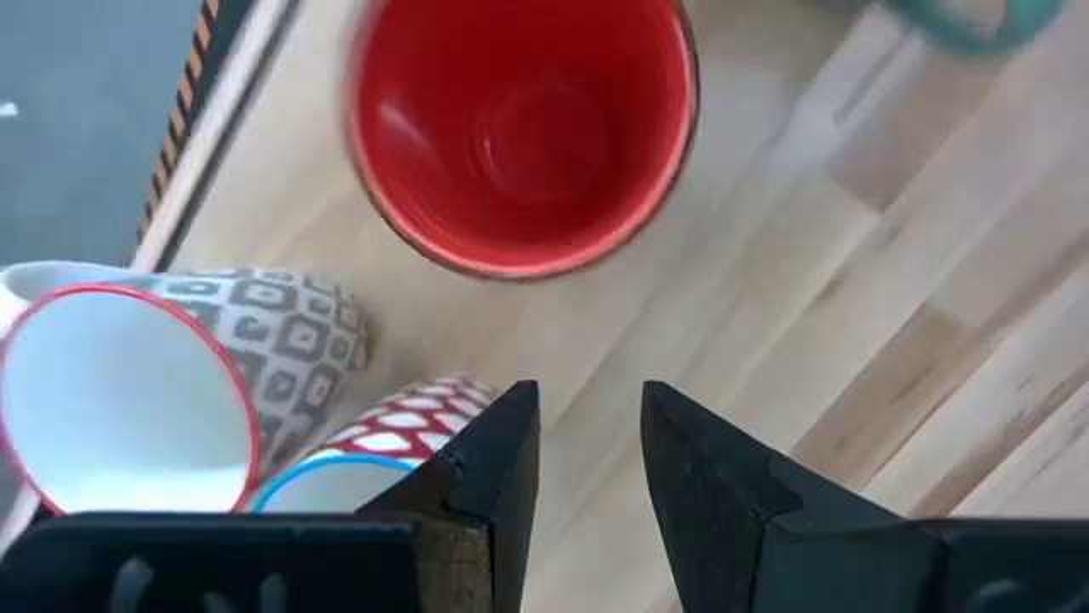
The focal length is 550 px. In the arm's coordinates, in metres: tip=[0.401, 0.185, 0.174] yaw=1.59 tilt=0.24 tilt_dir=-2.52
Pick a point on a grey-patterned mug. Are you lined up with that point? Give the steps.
Grey-patterned mug: at (118, 392)
Spot straight below the gripper: (615, 308)
Offset right in the picture ≈ -0.147 m
Offset up in the picture ≈ -0.013 m
Picture right, in the arm's axes = (cos(yaw), sin(yaw)) = (cos(1.59), sin(1.59)) = (-0.019, 1.000)
Picture up, in the arm's axes = (-sin(yaw), cos(yaw)) = (-1.000, -0.019)
Move = offset right · picture right + offset up · picture up = -0.147 · (-0.019, 1.000) + (-0.013) · (-1.000, -0.019) = (0.016, -0.147) m
New position = tip + move = (0.401, 0.185) + (0.016, -0.147) = (0.417, 0.038) m
Distance to move = √(0.016² + (-0.147)²) = 0.148 m
Lined up (within 0.02 m)? 0.148 ≥ 0.02, so no
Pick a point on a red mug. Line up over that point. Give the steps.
Red mug: at (518, 126)
Spot straight below the gripper: (615, 308)
Offset right in the picture ≈ -0.042 m
Offset up in the picture ≈ 0.078 m
Picture right, in the arm's axes = (cos(yaw), sin(yaw)) = (cos(1.59), sin(1.59)) = (-0.019, 1.000)
Picture up, in the arm's axes = (-sin(yaw), cos(yaw)) = (-1.000, -0.019)
Move = offset right · picture right + offset up · picture up = -0.042 · (-0.019, 1.000) + 0.078 · (-1.000, -0.019) = (-0.077, -0.043) m
New position = tip + move = (0.401, 0.185) + (-0.077, -0.043) = (0.324, 0.142) m
Distance to move = √((-0.077)² + (-0.043)²) = 0.088 m
Already lined up (within 0.02 m)? 0.088 ≥ 0.02, so no
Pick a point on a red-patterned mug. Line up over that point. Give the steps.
Red-patterned mug: at (400, 445)
Spot straight below the gripper: (615, 308)
Offset right in the picture ≈ -0.060 m
Offset up in the picture ≈ -0.027 m
Picture right, in the arm's axes = (cos(yaw), sin(yaw)) = (cos(1.59), sin(1.59)) = (-0.019, 1.000)
Picture up, in the arm's axes = (-sin(yaw), cos(yaw)) = (-1.000, -0.019)
Move = offset right · picture right + offset up · picture up = -0.060 · (-0.019, 1.000) + (-0.027) · (-1.000, -0.019) = (0.028, -0.059) m
New position = tip + move = (0.401, 0.185) + (0.028, -0.059) = (0.429, 0.126) m
Distance to move = √(0.028² + (-0.059)²) = 0.065 m
Already lined up (within 0.02 m)? 0.065 ≥ 0.02, so no
